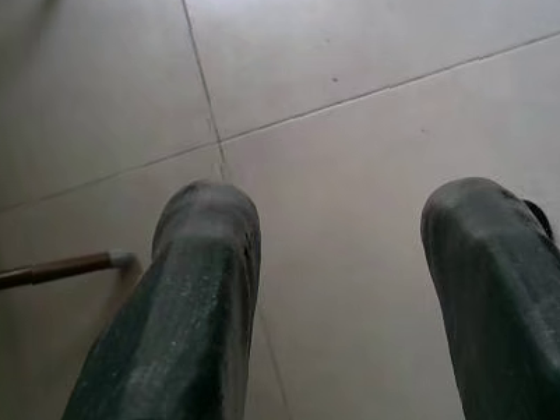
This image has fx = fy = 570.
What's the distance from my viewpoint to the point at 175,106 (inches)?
28.7 inches
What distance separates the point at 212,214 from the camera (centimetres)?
8.5 centimetres
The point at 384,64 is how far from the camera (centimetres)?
65.4 centimetres
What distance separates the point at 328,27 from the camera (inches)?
26.4 inches
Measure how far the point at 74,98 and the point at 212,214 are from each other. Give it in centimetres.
76.3 centimetres
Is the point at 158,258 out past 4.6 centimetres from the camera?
yes
